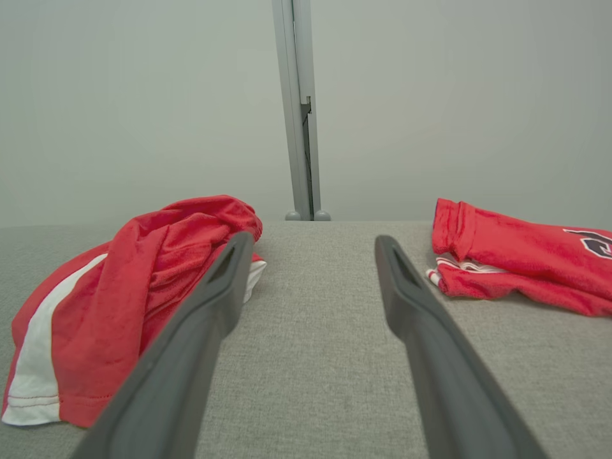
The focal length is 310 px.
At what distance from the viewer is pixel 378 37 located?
21.73 inches

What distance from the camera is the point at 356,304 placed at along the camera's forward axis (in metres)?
0.274

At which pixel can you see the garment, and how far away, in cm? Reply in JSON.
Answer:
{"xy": [121, 299], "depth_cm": 20.4}

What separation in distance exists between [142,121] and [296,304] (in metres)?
0.633

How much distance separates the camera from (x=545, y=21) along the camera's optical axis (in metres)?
0.494

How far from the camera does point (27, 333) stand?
0.210 m

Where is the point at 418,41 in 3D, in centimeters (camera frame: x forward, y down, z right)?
(54.3, -34.0, 20.2)

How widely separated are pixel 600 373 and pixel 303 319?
0.217m

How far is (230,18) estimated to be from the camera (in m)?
0.574

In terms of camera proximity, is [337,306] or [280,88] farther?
[280,88]

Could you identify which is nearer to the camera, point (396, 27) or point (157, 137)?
point (396, 27)

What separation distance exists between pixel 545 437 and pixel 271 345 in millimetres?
183

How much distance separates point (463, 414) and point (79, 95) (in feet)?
2.949

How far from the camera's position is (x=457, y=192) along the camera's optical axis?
66.3 cm

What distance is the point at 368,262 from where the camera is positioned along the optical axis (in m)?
0.332

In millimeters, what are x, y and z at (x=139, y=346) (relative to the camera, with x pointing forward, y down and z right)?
(202, 75, -107)

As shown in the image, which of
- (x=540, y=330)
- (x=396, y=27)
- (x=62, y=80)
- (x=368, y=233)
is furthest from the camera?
(x=62, y=80)

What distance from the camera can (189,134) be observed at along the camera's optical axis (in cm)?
69.9
